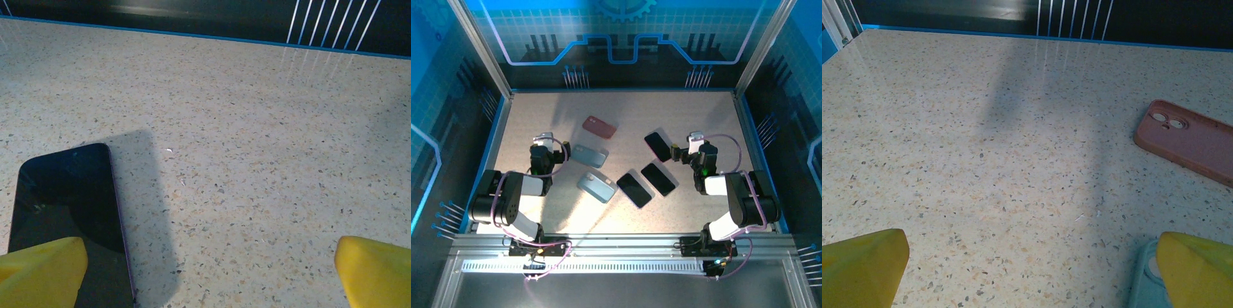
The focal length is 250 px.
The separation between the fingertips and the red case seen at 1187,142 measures 0.219 meters.
